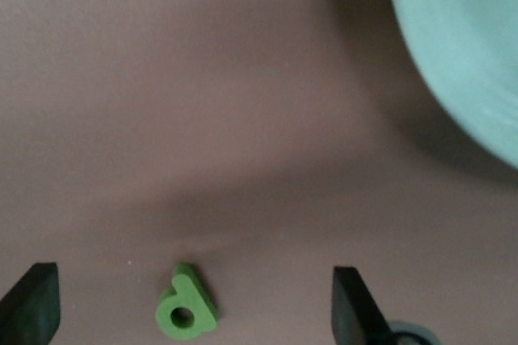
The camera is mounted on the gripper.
To be in line with the blue plate at (511, 48), the fingertips should slide 114 mm to the right.
In the end effector frame, the vertical misalignment between the approach axis and the blue plate at (511, 48) is 80 mm up.
Ignoring sideways offset, the blue plate at (511, 48) is ahead of the fingertips along the tool axis by 14 mm.
